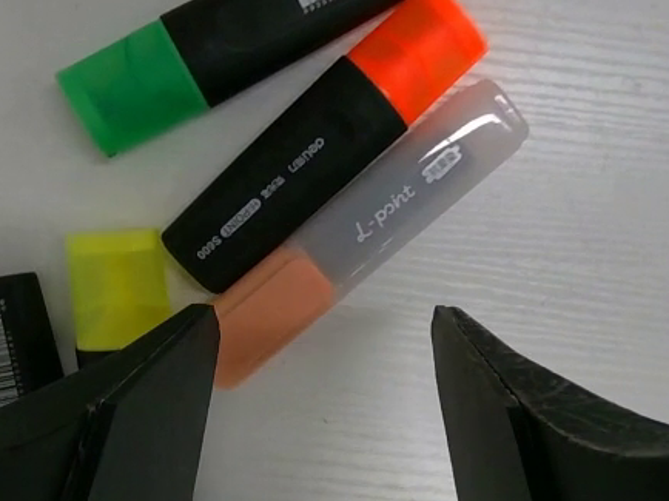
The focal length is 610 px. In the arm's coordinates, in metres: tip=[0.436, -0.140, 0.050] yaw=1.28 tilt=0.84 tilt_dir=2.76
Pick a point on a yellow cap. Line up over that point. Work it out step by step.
Yellow cap: pixel (121, 301)
Where the gripper would land: (319, 306)
Gap right in the image ≈ -0.054 m
Gap up in the image ≈ 0.003 m
Image right, in the arm's axes = (cos(yaw), sin(yaw)) = (cos(1.28), sin(1.28)) = (0.287, 0.958)
Image up, in the arm's axes = (-sin(yaw), cos(yaw)) = (-0.958, 0.287)
Move = gap right * image right + gap up * image up = -0.054 * (0.287, 0.958) + 0.003 * (-0.958, 0.287) = (-0.018, -0.051) m
Goal = tip + move = (0.436, -0.140) + (-0.018, -0.051) = (0.418, -0.191) m
Length of the move = sqrt((-0.018)^2 + (-0.051)^2) = 0.054 m
Lined up to begin with (within 0.02 m)? 0.054 >= 0.02, so no
